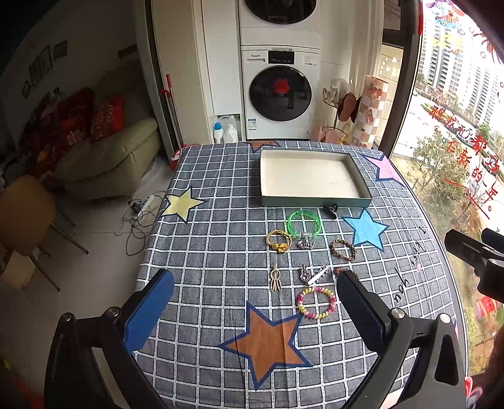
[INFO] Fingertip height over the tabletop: 22.7 centimetres
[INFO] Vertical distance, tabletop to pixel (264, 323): 0.0 centimetres
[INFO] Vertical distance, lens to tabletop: 35.0 centimetres
